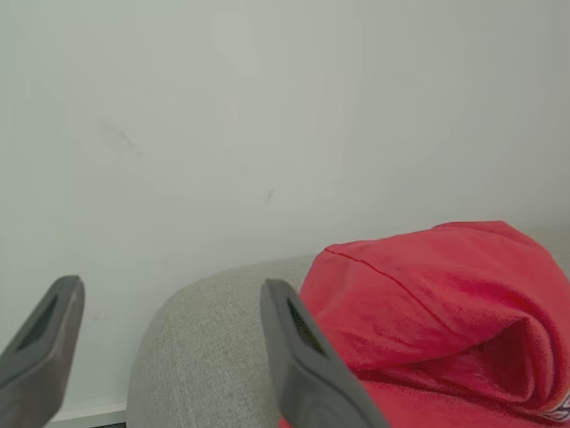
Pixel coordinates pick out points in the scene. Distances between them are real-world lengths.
The spot at pixel (368, 424) and the spot at pixel (317, 52) sit about 454 millimeters from each other.
The spot at pixel (227, 11) and the spot at pixel (3, 128) sit about 239 millimeters from each other.
The spot at pixel (90, 122) and the spot at pixel (98, 299) sit about 204 millimeters from each other.
Looking through the camera, the spot at pixel (3, 128) is about 388 millimeters away.
